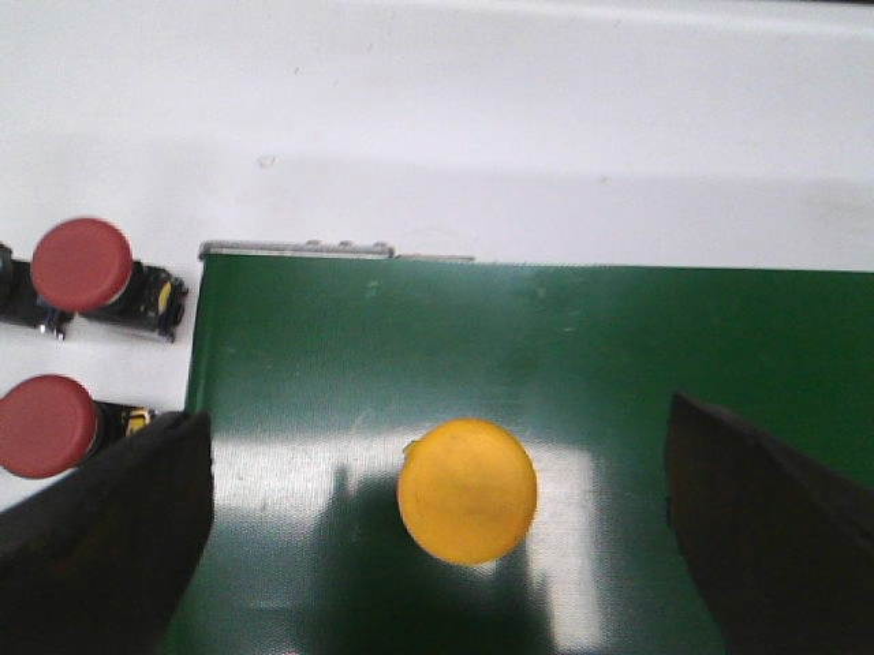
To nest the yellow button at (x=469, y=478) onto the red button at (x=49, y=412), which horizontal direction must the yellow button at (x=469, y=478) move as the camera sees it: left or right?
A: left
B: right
A
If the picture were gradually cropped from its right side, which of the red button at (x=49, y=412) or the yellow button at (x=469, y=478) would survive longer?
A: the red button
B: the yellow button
A
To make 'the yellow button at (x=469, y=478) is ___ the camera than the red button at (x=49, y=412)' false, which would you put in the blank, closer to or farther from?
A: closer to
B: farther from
B
